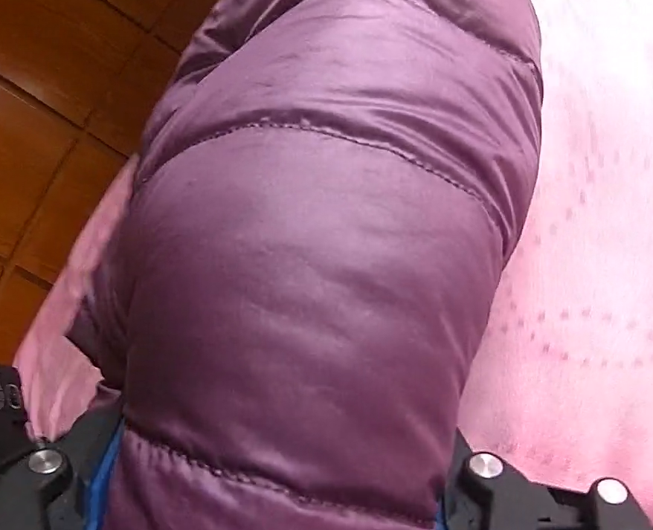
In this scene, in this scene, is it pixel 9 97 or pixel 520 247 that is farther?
pixel 9 97

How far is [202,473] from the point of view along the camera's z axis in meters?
0.072

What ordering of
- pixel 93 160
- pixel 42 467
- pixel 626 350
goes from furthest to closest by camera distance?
pixel 93 160, pixel 626 350, pixel 42 467

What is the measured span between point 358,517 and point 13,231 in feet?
4.020

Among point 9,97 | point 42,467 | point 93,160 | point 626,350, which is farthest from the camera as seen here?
point 93,160

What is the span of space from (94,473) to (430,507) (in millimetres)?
66

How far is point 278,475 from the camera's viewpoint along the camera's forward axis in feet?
0.231

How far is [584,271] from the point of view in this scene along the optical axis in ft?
0.548

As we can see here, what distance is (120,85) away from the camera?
1.201 m

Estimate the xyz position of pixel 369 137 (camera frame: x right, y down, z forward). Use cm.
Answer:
(1.0, -2.8, 9.7)

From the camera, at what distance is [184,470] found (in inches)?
2.87

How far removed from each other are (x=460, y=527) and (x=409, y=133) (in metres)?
0.082

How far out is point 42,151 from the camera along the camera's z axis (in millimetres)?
1032

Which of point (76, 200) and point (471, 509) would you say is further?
point (76, 200)

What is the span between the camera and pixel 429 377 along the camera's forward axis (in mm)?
85

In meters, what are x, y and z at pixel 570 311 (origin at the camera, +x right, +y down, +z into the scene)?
(0.098, 0.018, 0.163)

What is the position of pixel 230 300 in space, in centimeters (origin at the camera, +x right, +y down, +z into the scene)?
(-1.8, 0.7, 8.2)

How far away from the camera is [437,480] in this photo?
0.082 meters

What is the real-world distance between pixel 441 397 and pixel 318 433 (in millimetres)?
28

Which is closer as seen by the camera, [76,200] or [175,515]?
[175,515]

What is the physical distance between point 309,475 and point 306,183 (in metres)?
0.055

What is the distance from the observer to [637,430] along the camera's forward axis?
123 millimetres

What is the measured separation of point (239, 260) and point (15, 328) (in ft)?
3.970
